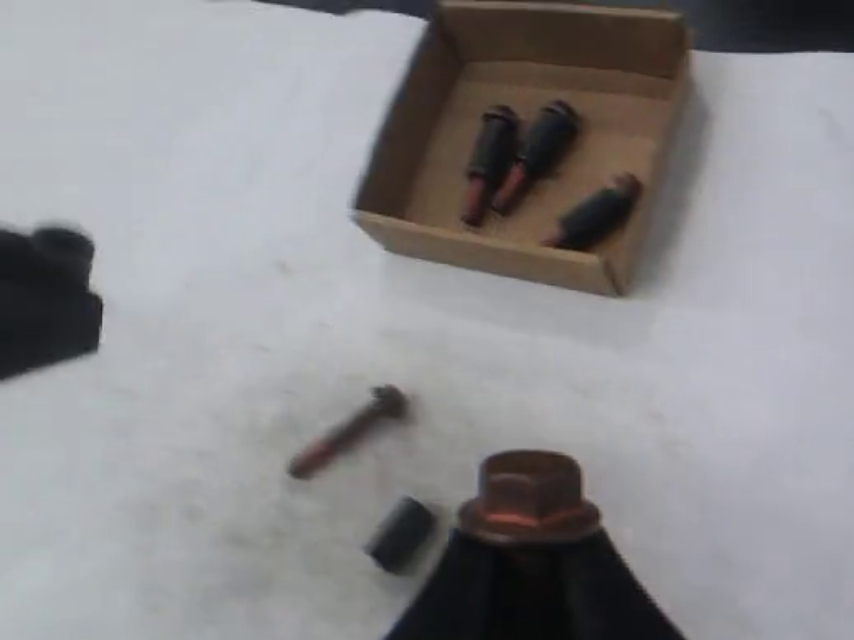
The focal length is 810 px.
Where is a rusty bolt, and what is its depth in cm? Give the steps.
Pixel: (530, 502)
Opposite edges: (530, 451), (530, 543)
Size in the image = 543 - 451 = 92 px
True size ≈ 1.3 cm
Distance = focal length × true size / size in the image = 810 × 1.3 / 92 = 11.4 cm
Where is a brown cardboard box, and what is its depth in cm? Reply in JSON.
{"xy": [614, 61], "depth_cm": 47.2}
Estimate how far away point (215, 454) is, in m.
0.458
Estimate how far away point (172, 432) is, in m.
0.472
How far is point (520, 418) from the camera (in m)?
0.414
